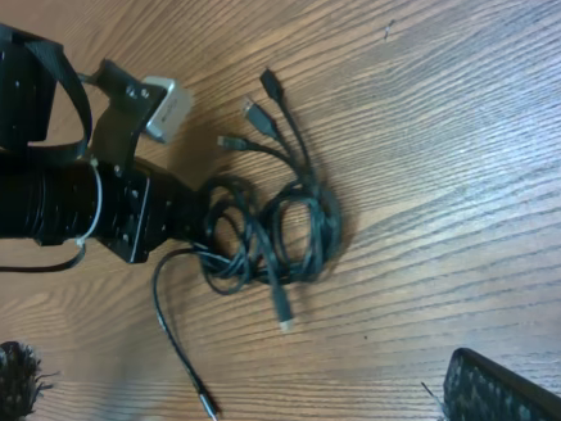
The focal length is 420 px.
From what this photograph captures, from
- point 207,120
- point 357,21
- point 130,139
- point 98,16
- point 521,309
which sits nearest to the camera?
point 521,309

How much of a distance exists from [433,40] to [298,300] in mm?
207

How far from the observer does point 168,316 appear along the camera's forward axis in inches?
16.27

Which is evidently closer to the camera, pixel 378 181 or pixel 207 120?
pixel 378 181

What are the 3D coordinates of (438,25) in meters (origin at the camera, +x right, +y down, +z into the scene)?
(0.100, -0.118, 0.274)

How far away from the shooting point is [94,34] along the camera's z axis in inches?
18.68

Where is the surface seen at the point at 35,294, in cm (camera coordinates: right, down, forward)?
(-34.7, 11.9, 56.0)

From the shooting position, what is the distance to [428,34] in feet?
0.911

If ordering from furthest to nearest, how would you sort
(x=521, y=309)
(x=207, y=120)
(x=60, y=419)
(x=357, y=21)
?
(x=60, y=419) > (x=207, y=120) > (x=357, y=21) > (x=521, y=309)

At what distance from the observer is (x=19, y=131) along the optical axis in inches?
8.36

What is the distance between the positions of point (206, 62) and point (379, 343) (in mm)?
280

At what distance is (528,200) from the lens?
0.823ft

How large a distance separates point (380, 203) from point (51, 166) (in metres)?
0.218

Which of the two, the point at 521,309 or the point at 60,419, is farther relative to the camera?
the point at 60,419

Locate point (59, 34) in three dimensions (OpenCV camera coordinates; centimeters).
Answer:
(-28.5, -22.8, 51.5)

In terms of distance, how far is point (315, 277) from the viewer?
324 mm

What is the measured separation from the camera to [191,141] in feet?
1.286

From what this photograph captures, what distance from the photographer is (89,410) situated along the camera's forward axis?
0.495 m

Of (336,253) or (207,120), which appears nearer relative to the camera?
(336,253)

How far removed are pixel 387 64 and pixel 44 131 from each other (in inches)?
8.78

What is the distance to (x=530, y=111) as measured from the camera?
0.818 ft

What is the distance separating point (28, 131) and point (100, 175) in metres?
0.061

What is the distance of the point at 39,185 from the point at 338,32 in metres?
0.231
